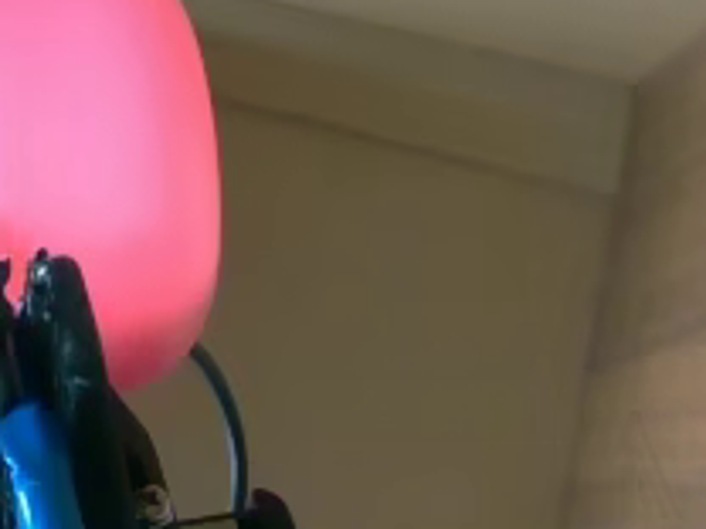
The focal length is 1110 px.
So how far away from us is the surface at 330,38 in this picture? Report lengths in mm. Approx. 1054 mm.
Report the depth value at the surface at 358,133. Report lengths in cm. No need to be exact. Approx. 105 cm.
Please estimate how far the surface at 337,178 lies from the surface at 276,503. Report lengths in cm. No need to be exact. Approx. 85 cm.
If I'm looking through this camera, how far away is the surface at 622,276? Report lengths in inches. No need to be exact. Approx. 41 in.
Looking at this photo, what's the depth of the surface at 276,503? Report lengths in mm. Approx. 197 mm.
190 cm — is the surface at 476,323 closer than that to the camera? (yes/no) Yes.
